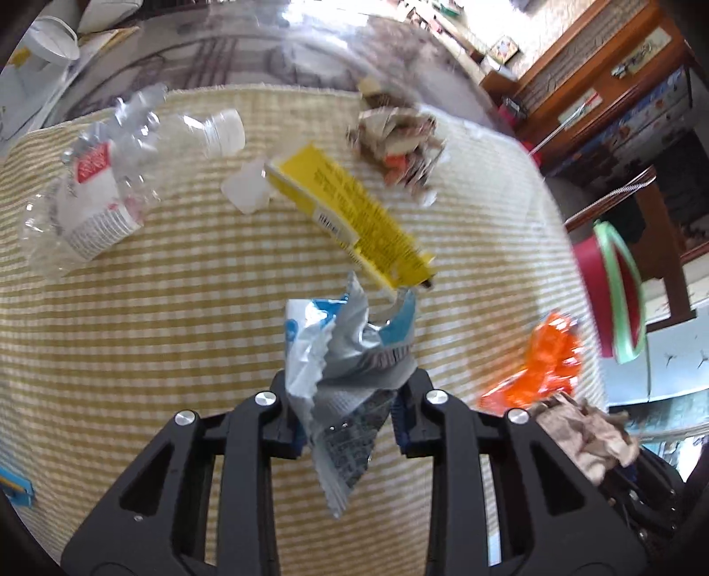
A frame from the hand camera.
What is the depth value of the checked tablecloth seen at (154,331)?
Maybe 13.0 cm.
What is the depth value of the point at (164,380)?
Maybe 12.3 cm.
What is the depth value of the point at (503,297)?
Maybe 22.0 cm.
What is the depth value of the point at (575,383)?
Maybe 16.2 cm.
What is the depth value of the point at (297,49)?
Maybe 25.3 cm.
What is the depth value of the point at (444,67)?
Maybe 35.8 cm.
